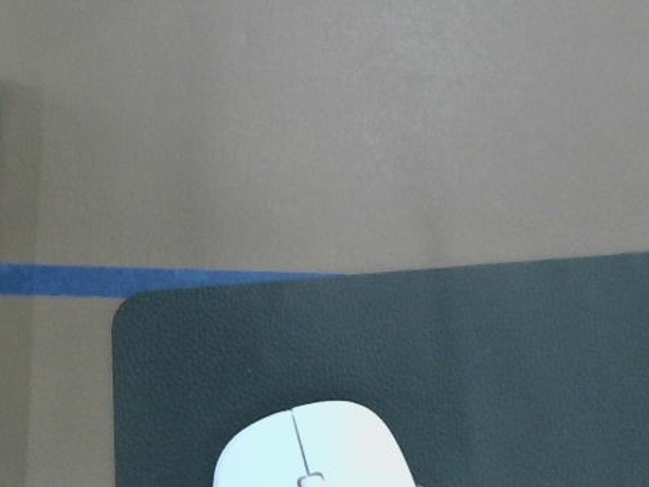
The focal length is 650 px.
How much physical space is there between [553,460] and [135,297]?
0.469ft

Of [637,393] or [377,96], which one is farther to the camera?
[377,96]

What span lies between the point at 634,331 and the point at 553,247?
0.127 ft

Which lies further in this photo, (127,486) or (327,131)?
(327,131)

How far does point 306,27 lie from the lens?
0.789 ft

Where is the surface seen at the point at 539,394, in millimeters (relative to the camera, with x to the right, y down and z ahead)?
(70, 49, 210)

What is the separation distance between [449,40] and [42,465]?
19.9 cm

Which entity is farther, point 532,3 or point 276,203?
point 532,3

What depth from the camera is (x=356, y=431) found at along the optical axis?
19.4 centimetres

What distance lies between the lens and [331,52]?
0.239 meters

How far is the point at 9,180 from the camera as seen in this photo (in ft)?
0.717

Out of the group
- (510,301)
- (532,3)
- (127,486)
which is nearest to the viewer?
(127,486)

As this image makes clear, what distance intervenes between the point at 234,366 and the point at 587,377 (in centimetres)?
11.5

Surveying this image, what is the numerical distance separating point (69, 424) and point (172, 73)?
12.2cm

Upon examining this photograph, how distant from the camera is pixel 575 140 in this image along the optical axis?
23.6cm

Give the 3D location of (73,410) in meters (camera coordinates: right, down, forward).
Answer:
(-0.077, 0.051, 0.201)

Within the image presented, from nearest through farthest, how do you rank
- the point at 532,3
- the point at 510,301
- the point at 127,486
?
the point at 127,486, the point at 510,301, the point at 532,3

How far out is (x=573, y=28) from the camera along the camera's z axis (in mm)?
248

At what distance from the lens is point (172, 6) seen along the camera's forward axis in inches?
9.42

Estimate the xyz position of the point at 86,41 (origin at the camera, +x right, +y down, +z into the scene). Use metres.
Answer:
(-0.084, -0.071, 0.233)

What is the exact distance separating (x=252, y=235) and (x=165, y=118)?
2.03 inches

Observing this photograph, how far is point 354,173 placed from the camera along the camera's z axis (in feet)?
0.746

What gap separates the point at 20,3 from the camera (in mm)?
235
